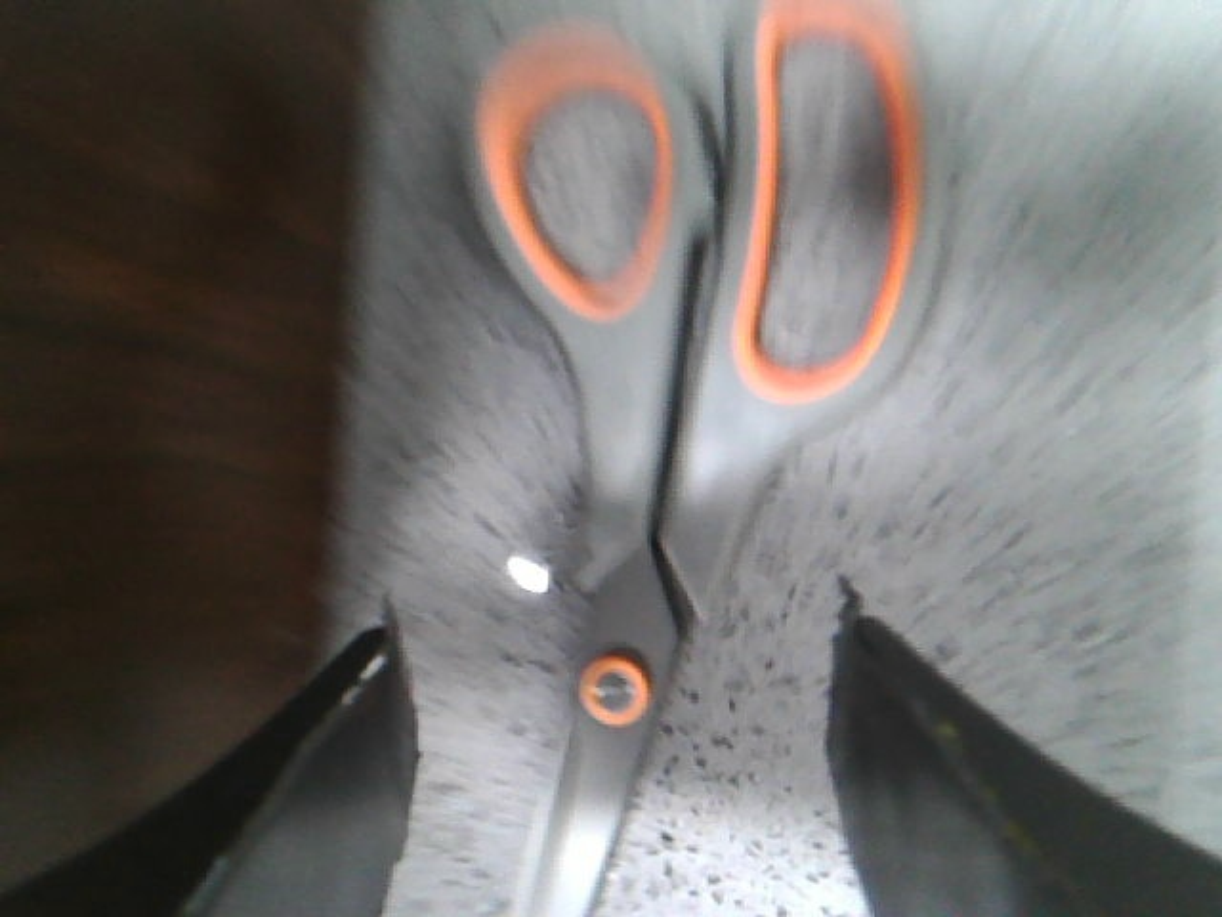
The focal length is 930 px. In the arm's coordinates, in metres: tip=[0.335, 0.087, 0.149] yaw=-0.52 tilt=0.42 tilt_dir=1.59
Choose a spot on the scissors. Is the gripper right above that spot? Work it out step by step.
Scissors: pixel (638, 476)
Going straight down, the gripper lands at: (674, 627)
Offset right in the image ~ -0.005 m
Offset up in the image ~ 0.025 m
Image right, in the arm's axes = (cos(yaw), sin(yaw)) = (cos(-0.52), sin(-0.52)) = (0.868, -0.497)
Image up, in the arm's axes = (-sin(yaw), cos(yaw)) = (0.497, 0.868)
Move = offset right * image right + offset up * image up = -0.005 * (0.868, -0.497) + 0.025 * (0.497, 0.868) = (0.008, 0.024) m
Target = tip + move = (0.335, 0.087) + (0.008, 0.024) = (0.343, 0.111) m
Length of the move = sqrt(0.008**2 + 0.024**2) = 0.025 m
Lined up (within 0.02 m)? 0.025 >= 0.02, so no
